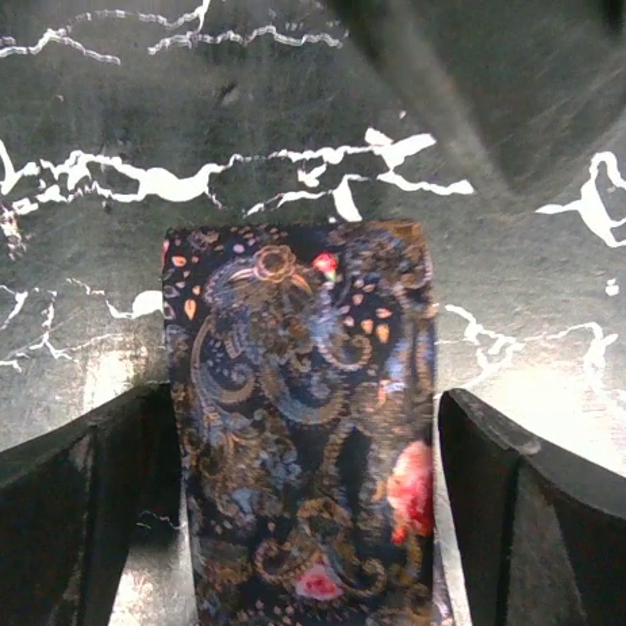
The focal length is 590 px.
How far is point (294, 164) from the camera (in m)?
0.166
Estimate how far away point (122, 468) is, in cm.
12.3
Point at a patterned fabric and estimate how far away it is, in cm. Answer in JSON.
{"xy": [298, 300], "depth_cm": 11.6}
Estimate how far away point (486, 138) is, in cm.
17.2
